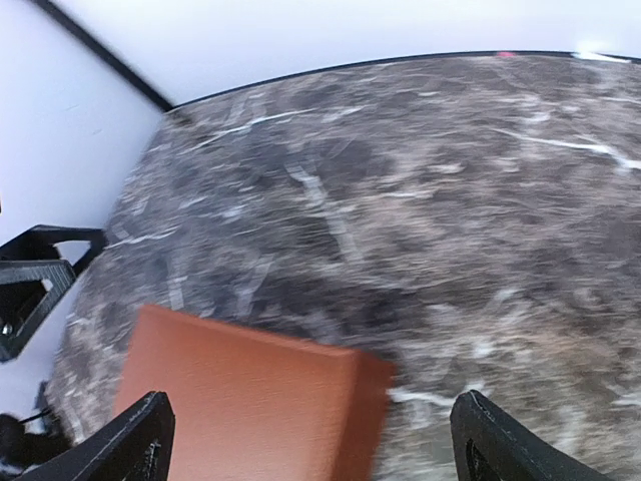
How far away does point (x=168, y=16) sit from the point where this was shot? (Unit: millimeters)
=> Approximately 466 mm.
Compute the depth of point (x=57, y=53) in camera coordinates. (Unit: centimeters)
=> Approximately 51.9 cm.
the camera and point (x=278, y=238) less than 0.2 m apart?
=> No.
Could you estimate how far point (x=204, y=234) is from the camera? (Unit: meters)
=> Around 0.440 m.
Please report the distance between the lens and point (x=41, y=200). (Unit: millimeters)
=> 558 mm.
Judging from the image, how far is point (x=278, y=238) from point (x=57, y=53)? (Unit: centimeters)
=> approx 66.3 cm
